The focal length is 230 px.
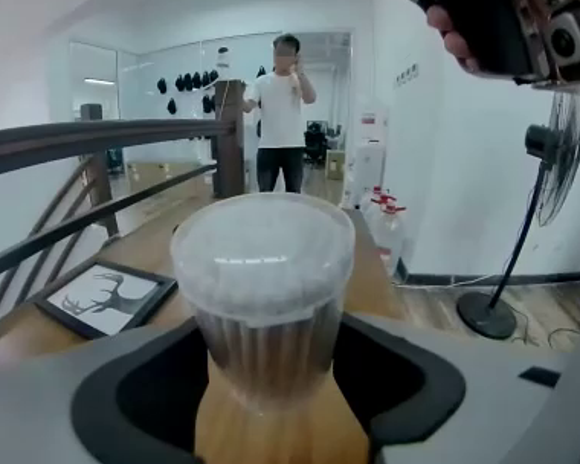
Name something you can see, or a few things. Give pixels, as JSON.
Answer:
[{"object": "container", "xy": [264, 293]}]

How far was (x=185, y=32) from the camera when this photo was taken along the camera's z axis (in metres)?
2.464

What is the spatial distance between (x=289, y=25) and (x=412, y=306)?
11.320 feet

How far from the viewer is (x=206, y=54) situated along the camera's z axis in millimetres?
2619

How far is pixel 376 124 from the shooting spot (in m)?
2.111

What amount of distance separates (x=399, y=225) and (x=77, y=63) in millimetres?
4199

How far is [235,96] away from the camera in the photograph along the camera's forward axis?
1.235m

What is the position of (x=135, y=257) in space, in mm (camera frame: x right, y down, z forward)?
(-322, 60, 423)

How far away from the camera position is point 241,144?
1.414 metres

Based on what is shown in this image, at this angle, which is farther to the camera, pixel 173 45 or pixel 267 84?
pixel 173 45

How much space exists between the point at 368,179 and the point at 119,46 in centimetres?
411.6

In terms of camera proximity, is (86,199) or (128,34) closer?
(86,199)

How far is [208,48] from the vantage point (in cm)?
257.8

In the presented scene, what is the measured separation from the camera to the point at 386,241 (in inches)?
61.71

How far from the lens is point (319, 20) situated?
7.628ft

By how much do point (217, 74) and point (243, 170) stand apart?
232.0 centimetres

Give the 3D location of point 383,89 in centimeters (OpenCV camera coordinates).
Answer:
(105.7, -152.1, 216.6)
